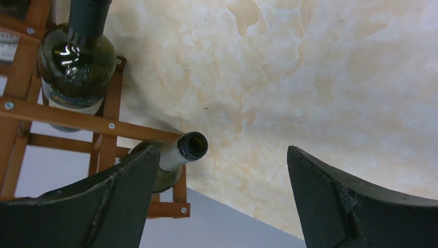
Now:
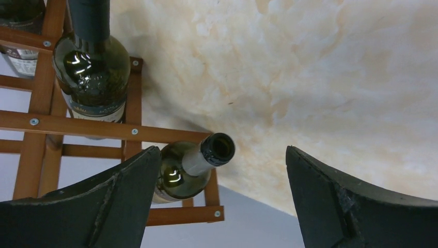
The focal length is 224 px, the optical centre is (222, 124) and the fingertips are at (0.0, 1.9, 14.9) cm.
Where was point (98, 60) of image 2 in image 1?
[87, 54]
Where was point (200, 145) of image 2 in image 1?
[176, 141]
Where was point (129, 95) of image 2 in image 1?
[108, 91]
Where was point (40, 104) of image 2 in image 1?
[16, 89]
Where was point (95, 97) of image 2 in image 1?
[78, 88]
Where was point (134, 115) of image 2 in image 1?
[111, 110]
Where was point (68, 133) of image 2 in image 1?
[45, 120]
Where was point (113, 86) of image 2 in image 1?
[98, 80]
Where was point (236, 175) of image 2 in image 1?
[204, 177]
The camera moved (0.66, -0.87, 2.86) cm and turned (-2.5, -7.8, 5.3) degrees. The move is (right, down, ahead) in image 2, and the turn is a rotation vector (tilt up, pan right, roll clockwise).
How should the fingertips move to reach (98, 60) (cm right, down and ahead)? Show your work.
In image 1: (87, 54)
Lens distortion: small
Without the rotation = (87, 54) rotated by (2.5, 7.8, -5.3) degrees = (118, 59)
Disparity in x = 118 − 98 = 20 px
Pixels from centre = 118 − 222 = -104 px
Depth = (focal length × move right − pixels from centre × move ahead) / disparity = (224 × 0.66 − (-104) × 2.86) / 20 = (147.84 − (-297.44)) / 20 = 445.28 / 20 = 22.3 cm
Right of the camera = (x − centre x) × depth / focal length = (98 − 222) × 22.3 / 224 = -12.3 cm
Down from the camera = (y − centre y) × depth / focal length = (60 − 124) × 22.3 / 224 = -6.4 cm
From the fingertips = (right, down, depth) − fingertips = (-12.3, -6.4, 22.3) − (0.0, 1.9, 14.9) = (-12.3, -8.3, 7.4) cm
Would the fingertips close on that exact spot? no
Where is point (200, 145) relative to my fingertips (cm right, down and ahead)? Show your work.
In image 1: (176, 141)
Lens distortion: small
Without the rotation = (176, 141) rotated by (2.5, 7.8, -5.3) degrees = (208, 134)
Disparity in y = 134 − 145 = -11 px
Pixels from centre = 134 − 124 = 10 px
Depth = (focal length × move down − pixels from centre × move ahead) / disparity = (224 × (-0.87) − 10 × 2.86) / (-11) = (-194.88 − 28.6) / (-11) = -223.48 / (-11) = 20.3 cm
Right of the camera = (x − centre x) × depth / focal length = (200 − 222) × 20.3 / 224 = -2.0 cm
Down from the camera = (y − centre y) × depth / focal length = (145 − 124) × 20.3 / 224 = 1.9 cm
From the fingertips = (right, down, depth) − fingertips = (-2.0, 1.9, 20.3) − (0.0, 1.9, 14.9) = (-2.0, 0.0, 5.4) cm
Would the fingertips close on that exact spot? no
